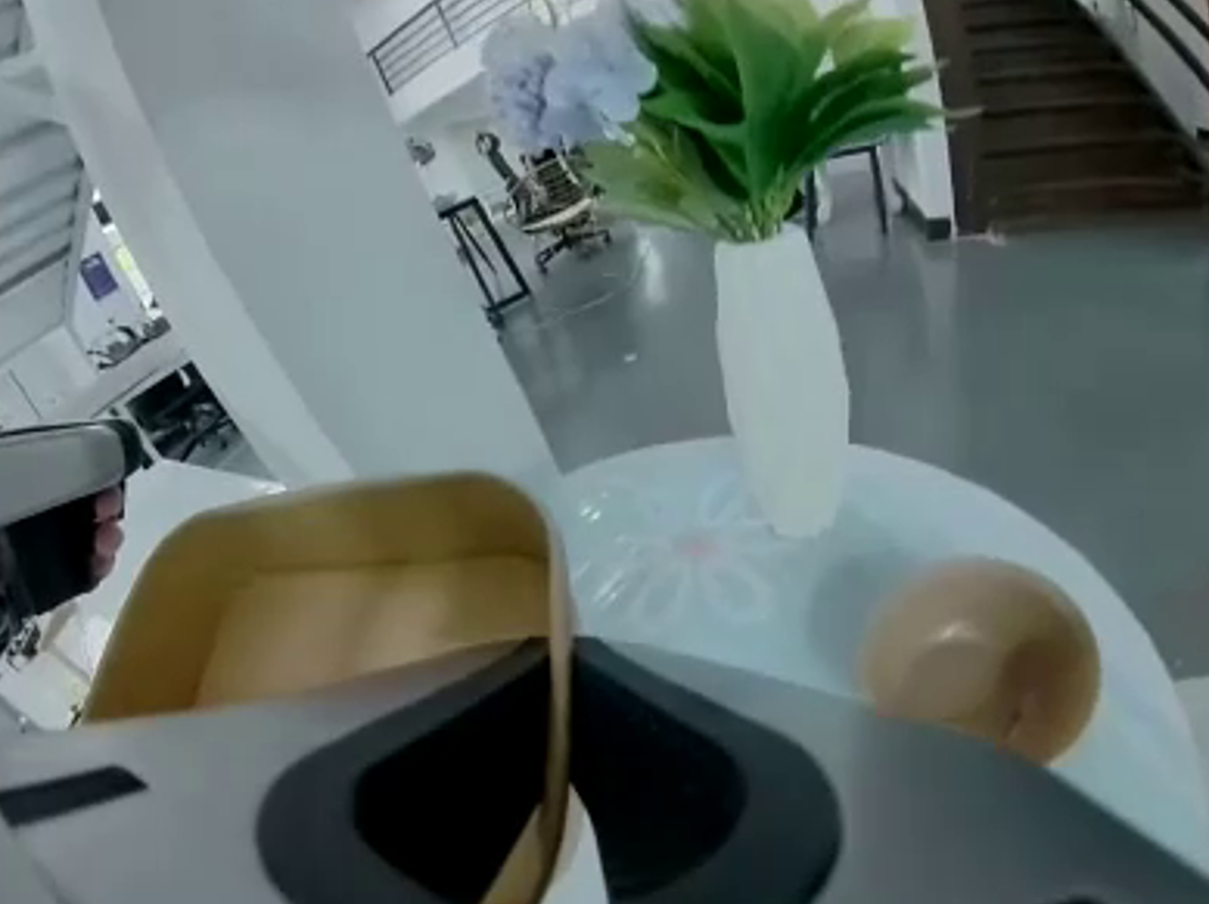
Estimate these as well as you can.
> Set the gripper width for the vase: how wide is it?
0.070 meters
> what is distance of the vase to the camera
0.232 meters
